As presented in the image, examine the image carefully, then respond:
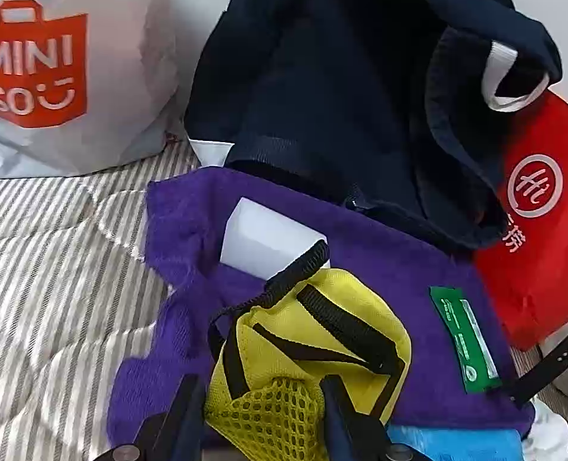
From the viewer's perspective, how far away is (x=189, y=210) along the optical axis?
0.848 feet

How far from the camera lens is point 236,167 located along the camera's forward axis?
0.314m

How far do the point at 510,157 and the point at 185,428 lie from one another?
1.620 ft

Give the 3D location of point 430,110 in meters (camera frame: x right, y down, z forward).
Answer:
(0.136, -0.116, 0.311)

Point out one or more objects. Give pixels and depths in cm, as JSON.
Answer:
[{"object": "purple towel", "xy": [386, 265], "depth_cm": 36.6}, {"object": "yellow pouch", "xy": [308, 353], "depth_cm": 12.5}, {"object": "sponge", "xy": [267, 235], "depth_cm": 27.0}, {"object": "packet", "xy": [466, 339], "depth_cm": 33.7}, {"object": "white Miniso bag", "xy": [41, 27], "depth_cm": 15.8}]

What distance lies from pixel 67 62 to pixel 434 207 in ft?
1.235

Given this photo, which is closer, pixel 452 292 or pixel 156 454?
pixel 156 454

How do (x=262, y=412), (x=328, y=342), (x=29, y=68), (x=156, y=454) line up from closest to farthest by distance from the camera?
(x=156, y=454) < (x=262, y=412) < (x=328, y=342) < (x=29, y=68)

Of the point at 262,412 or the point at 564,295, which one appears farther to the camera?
the point at 564,295

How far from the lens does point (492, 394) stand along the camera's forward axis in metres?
0.296

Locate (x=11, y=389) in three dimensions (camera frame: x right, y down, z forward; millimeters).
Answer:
(-154, 84, 149)

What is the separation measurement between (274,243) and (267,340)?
0.490 feet

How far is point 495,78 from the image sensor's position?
259 mm

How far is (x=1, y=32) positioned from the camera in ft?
0.491

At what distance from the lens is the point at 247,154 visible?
0.302 metres

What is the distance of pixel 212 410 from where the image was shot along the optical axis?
0.350 feet

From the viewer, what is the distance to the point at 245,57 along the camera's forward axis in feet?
1.077

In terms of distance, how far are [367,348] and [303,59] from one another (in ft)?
1.007
